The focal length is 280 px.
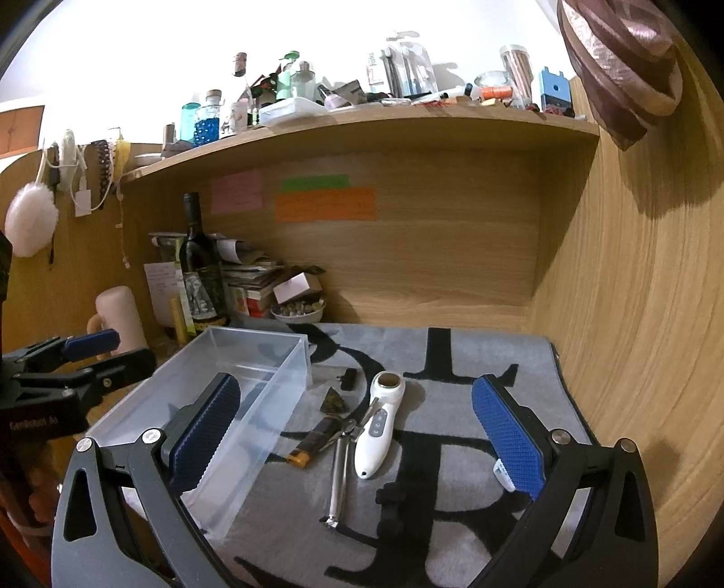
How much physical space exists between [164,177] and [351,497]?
599 millimetres

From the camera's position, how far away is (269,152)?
387 mm

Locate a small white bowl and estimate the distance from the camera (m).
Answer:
(298, 311), 0.507 m

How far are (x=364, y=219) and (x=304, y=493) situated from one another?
456 mm

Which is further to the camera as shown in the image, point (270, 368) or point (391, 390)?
point (270, 368)

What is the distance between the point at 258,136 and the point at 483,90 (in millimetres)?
282

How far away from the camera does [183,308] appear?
1.605ft

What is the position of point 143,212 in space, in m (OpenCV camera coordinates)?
(-0.454, -0.191, 0.450)

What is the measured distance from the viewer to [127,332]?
1.237 feet

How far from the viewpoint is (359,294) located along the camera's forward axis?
1.875 feet

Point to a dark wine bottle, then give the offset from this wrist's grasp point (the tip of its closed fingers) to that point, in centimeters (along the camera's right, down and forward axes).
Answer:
(199, 266), offset (-26.6, -9.5, 29.1)

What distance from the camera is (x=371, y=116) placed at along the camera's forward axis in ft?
0.838

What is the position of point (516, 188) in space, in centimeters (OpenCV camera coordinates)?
(29.3, -20.6, 41.8)

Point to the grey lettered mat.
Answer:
(453, 357)

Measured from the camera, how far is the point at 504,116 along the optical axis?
0.221 metres

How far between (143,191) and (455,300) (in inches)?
27.43

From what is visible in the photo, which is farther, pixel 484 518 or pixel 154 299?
pixel 154 299

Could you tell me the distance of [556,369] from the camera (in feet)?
1.084

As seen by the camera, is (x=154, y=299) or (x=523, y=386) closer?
(x=523, y=386)

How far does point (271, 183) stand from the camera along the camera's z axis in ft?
1.736

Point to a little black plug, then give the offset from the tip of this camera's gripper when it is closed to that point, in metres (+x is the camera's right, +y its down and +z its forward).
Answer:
(349,379), offset (-0.010, 0.073, 0.253)
